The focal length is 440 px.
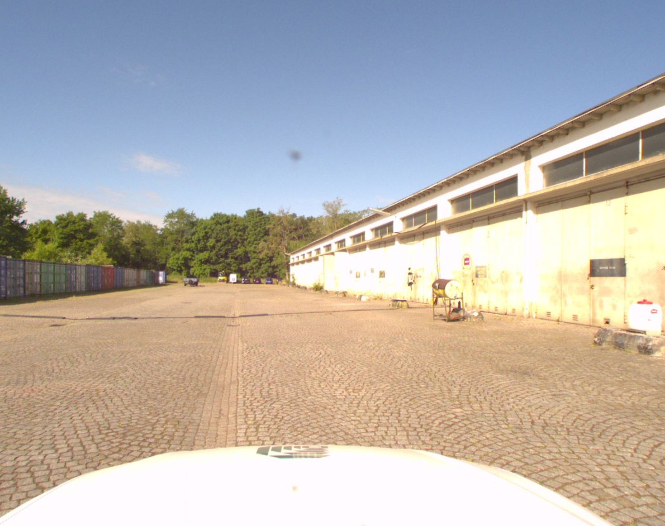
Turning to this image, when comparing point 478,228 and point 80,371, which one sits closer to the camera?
point 80,371

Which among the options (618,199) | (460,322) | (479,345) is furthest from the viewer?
(460,322)

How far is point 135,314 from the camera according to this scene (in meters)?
17.2

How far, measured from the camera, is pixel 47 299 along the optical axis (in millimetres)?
26054

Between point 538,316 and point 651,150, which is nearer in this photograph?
point 651,150

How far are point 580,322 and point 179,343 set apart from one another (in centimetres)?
1089

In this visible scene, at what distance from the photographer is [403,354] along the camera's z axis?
28.2ft

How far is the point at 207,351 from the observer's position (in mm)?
8953

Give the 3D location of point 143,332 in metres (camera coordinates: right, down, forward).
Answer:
(-5.40, 1.93, 11.86)

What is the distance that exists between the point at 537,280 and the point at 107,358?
12.8 metres

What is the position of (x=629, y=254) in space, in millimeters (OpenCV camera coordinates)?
(7134, -180, 11545)

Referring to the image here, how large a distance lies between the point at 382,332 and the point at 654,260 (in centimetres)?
635

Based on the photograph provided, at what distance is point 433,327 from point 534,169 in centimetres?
617

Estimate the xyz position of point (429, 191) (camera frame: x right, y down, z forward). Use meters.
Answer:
(4.52, -3.31, 21.66)

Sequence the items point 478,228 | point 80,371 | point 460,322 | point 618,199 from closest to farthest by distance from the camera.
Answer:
point 80,371, point 618,199, point 460,322, point 478,228

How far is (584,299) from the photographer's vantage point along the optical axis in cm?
1290

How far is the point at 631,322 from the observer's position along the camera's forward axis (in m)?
8.84

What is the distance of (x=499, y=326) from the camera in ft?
42.7

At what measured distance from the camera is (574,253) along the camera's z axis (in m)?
13.3

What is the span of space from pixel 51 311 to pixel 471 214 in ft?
61.0

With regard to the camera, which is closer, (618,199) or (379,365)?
(379,365)

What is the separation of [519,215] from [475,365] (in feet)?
31.9

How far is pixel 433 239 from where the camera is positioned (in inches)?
875
